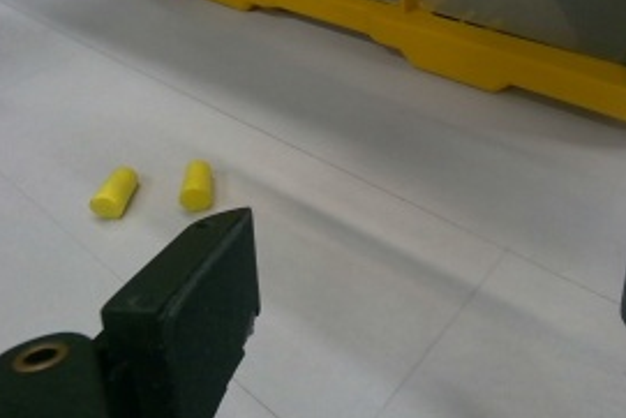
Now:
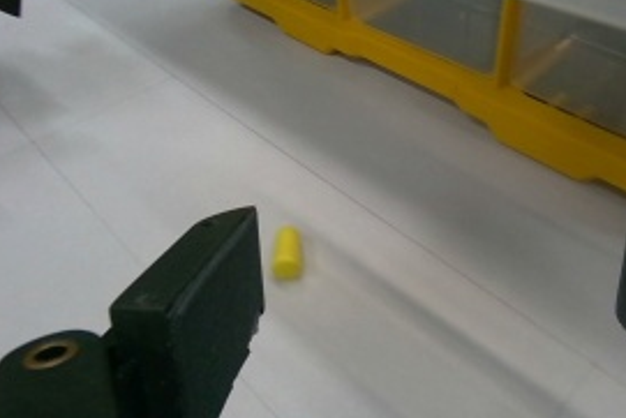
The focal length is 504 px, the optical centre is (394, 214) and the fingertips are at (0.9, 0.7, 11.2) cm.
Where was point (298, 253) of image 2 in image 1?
[208, 184]
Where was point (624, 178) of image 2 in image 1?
[534, 80]
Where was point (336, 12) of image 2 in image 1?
out of view
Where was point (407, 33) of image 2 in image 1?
out of view
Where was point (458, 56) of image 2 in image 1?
out of view
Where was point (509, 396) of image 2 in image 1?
[422, 288]
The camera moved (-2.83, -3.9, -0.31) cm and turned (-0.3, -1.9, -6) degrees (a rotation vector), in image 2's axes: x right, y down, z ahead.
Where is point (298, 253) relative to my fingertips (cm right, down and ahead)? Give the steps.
Match in image 1: (208, 184)
Lens distortion: small
With the camera's turn undone = (208, 184) rotated by (0.3, 1.9, 6) degrees = (231, 164)
Disparity in y = 164 − 253 = -89 px
Pixels from centre = 164 − 214 = -50 px
Depth = (focal length × move down − pixels from centre × move ahead) / disparity = (504 × (-3.9) − (-50) × (-0.31)) / (-89) = (-1965.6 − 15.5) / (-89) = -1981.1 / (-89) = 22.3 cm
Right of the camera = (x − centre x) × depth / focal length = (298 − 394) × 22.3 / 504 = -4.2 cm
Down from the camera = (y − centre y) × depth / focal length = (253 − 214) × 22.3 / 504 = 1.7 cm
Offset = (right, down, depth) − fingertips = (-4.2, 1.7, 22.3) − (0.9, 0.7, 11.2) = (-5.1, 1.0, 11.1) cm
Between the fingers? no
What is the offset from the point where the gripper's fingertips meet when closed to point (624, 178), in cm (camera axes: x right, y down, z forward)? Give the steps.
Match in image 1: (534, 80)
Lens distortion: small
With the camera's turn undone = (534, 80) rotated by (0.3, 1.9, 6) degrees = (566, 92)
Disparity in y = 92 − 178 = -86 px
Pixels from centre = 92 − 214 = -122 px
Depth = (focal length × move down − pixels from centre × move ahead) / disparity = (504 × (-3.9) − (-122) × (-0.31)) / (-86) = (-1965.6 − 37.82) / (-86) = -2003.42 / (-86) = 23.3 cm
Right of the camera = (x − centre x) × depth / focal length = (624 − 394) × 23.3 / 504 = 10.6 cm
Down from the camera = (y − centre y) × depth / focal length = (178 − 214) × 23.3 / 504 = -1.7 cm
Offset = (right, down, depth) − fingertips = (10.6, -1.7, 23.3) − (0.9, 0.7, 11.2) = (9.7, -2.4, 12.1) cm
Between the fingers? no
